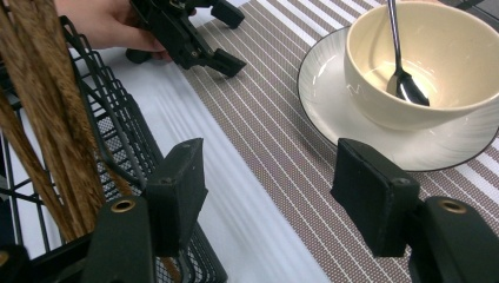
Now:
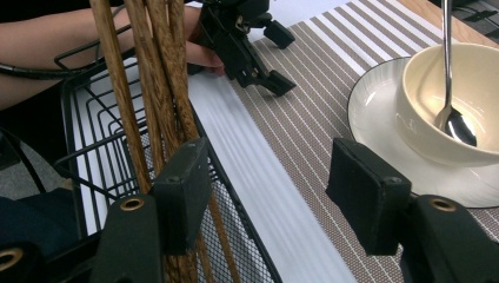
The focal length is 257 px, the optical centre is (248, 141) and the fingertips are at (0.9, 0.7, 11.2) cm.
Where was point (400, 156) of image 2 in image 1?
[357, 127]
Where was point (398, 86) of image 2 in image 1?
[343, 51]
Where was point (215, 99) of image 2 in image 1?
[164, 87]
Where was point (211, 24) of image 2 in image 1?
[143, 3]
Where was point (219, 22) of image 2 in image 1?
[150, 0]
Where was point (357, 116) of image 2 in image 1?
[309, 88]
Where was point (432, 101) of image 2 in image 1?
[384, 67]
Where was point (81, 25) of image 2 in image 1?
out of view
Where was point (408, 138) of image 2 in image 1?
[363, 108]
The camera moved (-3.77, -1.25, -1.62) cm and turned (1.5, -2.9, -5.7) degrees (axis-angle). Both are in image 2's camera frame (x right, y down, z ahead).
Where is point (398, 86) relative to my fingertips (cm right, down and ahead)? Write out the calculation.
Same point in image 1: (343, 51)
Lens distortion: small
Without the rotation = (343, 51) rotated by (-1.5, 2.9, 5.7) degrees = (366, 67)
Parallax in x = 366 - 398 = -32 px
Pixels from centre = 366 - 248 = 118 px
Depth = (focal length · move right - pixels from centre · move ahead) / parallax = (257 · (-3.77) - 118 · (-1.62)) / (-32) = (-968.89 - (-191.16)) / (-32) = -777.73 / (-32) = 24.3 cm
Right of the camera = (x - centre x) · depth / focal length = (398 - 248) · 24.3 / 257 = 14.2 cm
Down from the camera = (y - centre y) · depth / focal length = (86 - 141) · 24.3 / 257 = -5.2 cm
From the fingertips = (right, down, depth) - fingertips = (14.2, -5.2, 24.3) - (0.9, 0.7, 11.2) = (13.3, -5.9, 13.1) cm
Between the fingers? no
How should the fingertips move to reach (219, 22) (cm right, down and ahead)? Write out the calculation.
Same point in image 1: (150, 0)
Lens distortion: small
Without the rotation = (150, 0) rotated by (-1.5, 2.9, 5.7) degrees = (179, 3)
Parallax in x = 179 - 219 = -40 px
Pixels from centre = 179 - 248 = -69 px
Depth = (focal length · move right - pixels from centre · move ahead) / parallax = (257 · (-3.77) - (-69) · (-1.62)) / (-40) = (-968.89 - 111.78) / (-40) = -1080.67 / (-40) = 27.0 cm
Right of the camera = (x - centre x) · depth / focal length = (219 - 248) · 27.0 / 257 = -3.0 cm
Down from the camera = (y - centre y) · depth / focal length = (22 - 141) · 27.0 / 257 = -12.5 cm
From the fingertips = (right, down, depth) - fingertips = (-3.0, -12.5, 27.0) - (0.9, 0.7, 11.2) = (-3.9, -13.2, 15.8) cm
Between the fingers? no
